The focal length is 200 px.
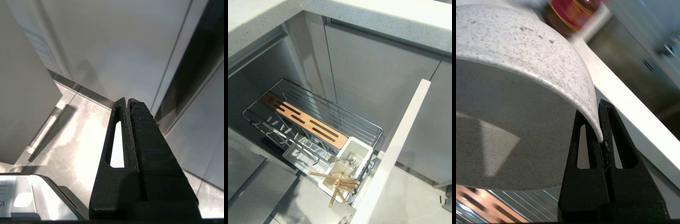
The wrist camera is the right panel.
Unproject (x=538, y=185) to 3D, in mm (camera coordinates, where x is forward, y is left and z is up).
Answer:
(169, 24, -61)

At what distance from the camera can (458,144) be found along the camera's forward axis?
16.5 centimetres

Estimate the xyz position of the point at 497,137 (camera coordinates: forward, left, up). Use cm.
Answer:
(18.2, 6.2, -2.2)

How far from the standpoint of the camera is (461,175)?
0.527ft

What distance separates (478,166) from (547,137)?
61mm

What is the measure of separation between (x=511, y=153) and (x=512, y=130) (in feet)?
0.07

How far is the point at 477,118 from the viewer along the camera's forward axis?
17.7cm

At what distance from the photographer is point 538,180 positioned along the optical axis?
171mm

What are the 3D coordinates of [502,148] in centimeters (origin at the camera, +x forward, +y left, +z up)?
(18.1, 5.7, -3.2)

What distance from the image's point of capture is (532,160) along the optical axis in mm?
180

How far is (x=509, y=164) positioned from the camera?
6.98 inches

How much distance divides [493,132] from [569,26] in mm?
265

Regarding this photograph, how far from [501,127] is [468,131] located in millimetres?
26

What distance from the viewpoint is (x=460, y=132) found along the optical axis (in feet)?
0.55

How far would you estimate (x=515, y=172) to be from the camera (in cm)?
17.5

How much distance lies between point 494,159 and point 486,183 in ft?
0.07

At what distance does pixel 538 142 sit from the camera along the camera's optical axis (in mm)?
185
